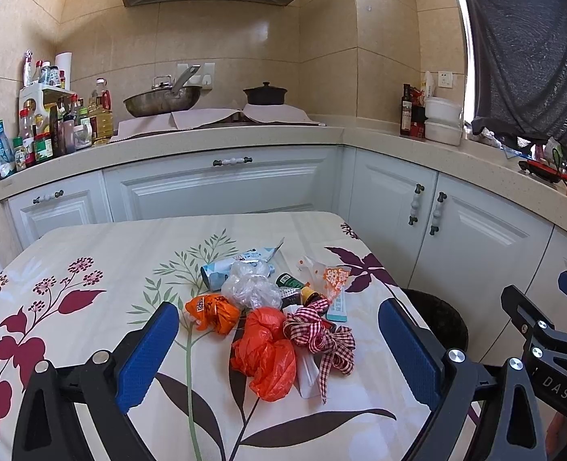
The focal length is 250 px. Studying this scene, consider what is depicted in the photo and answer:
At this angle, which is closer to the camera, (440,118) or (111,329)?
(111,329)

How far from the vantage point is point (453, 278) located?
53.5cm

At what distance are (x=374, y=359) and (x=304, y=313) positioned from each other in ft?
0.301

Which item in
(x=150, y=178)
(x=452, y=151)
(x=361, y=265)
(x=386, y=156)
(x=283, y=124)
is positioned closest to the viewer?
(x=361, y=265)

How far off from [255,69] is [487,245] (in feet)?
4.145

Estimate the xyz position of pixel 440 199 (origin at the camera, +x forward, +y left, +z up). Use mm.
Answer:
(523, -389, 79)

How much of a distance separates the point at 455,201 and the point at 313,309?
1.682 ft

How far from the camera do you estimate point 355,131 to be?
0.756 m

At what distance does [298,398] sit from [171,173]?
2.139ft

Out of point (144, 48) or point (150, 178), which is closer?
point (150, 178)

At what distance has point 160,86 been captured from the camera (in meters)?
0.722

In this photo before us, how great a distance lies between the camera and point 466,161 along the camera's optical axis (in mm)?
429

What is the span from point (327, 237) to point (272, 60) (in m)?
1.151

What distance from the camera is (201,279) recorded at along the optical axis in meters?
0.322

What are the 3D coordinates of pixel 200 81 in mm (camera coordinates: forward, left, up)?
(962, 383, 702)

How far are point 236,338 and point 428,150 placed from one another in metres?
0.592

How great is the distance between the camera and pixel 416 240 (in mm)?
644

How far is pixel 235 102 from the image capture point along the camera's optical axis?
1131mm

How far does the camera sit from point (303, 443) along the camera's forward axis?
0.444ft

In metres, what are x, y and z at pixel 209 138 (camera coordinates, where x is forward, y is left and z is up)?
(0.638, 0.207, 0.258)

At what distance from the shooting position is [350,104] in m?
0.914

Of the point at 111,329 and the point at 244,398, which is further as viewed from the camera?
the point at 111,329

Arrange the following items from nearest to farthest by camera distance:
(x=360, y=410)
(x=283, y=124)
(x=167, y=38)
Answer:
(x=360, y=410) → (x=283, y=124) → (x=167, y=38)
